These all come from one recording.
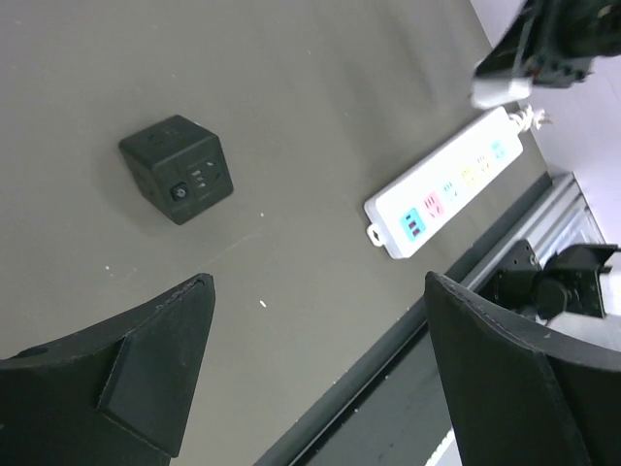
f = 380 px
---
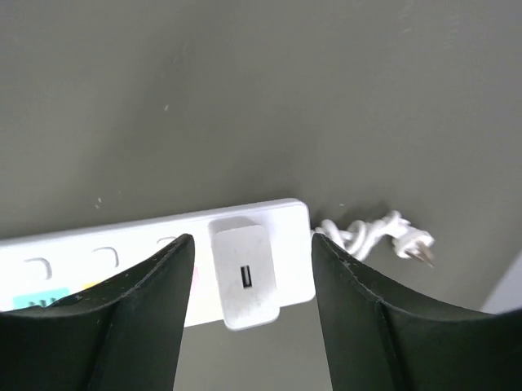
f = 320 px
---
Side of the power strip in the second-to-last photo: right.
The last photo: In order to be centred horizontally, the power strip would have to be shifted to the right.
